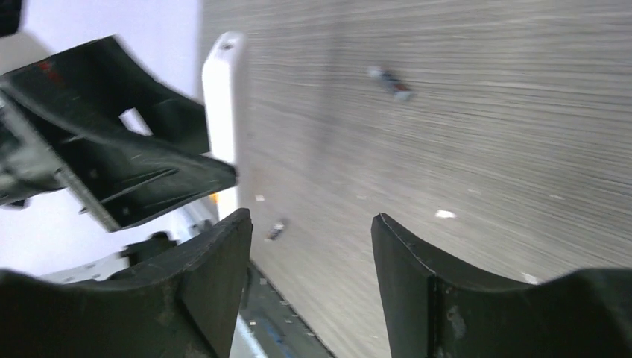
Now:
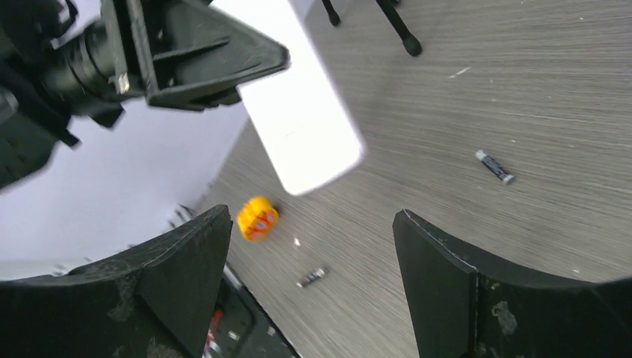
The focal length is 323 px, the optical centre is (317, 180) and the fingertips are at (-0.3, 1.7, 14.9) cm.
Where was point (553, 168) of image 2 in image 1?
[444, 71]
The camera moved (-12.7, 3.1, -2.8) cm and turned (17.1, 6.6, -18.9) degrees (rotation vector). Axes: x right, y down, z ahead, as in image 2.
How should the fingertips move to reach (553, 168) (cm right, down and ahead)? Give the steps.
Same point in image 1: (444, 71)
Lens distortion: small
Corrected for the turn = (444, 71) rotated by (-17.1, -6.6, 18.9) degrees = (410, 209)
Shift in x = 410 - 553 = -143 px
Pixels from centre = 410 - 317 = 93 px
Depth = (focal length * move right - pixels from centre * move ahead) / shift = (323 * (-12.7) - 93 * (-2.8)) / (-143) = (-4102.1 - (-260.4)) / (-143) = -3841.7 / (-143) = 26.9 cm
Right of the camera ~ 19.8 cm
Down from the camera ~ -0.9 cm
From the fingertips = (right, down, depth) - fingertips = (19.8, -0.9, 26.9) - (-0.3, 1.7, 14.9) = (20.1, -2.6, 12.0) cm
Between the fingers? no
